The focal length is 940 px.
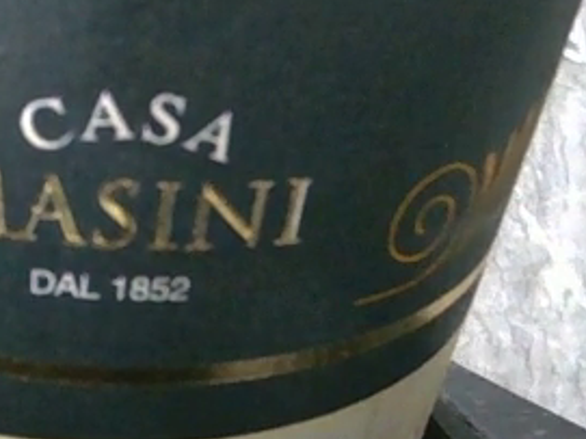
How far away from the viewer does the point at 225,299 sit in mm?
62

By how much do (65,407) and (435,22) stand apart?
1.38 inches

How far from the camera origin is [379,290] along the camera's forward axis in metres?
0.07

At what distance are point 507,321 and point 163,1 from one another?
39.9cm

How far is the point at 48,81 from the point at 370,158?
0.83 inches

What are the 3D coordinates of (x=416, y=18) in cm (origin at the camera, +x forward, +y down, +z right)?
(5.7, -1.2, 0.7)

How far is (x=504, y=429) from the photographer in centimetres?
9.8

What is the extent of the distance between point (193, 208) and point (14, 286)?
0.042ft

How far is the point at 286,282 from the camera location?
63mm

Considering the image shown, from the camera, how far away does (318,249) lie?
0.207ft

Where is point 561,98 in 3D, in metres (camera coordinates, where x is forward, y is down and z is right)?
(0.470, -0.058, 0.123)

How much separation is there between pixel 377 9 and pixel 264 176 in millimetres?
12

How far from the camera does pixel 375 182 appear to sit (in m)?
0.06

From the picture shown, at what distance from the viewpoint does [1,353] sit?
0.06 m

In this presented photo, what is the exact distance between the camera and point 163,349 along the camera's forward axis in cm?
6.3

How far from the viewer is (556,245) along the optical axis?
0.44 metres

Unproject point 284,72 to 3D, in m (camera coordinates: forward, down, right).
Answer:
(0.055, -0.009, -0.001)
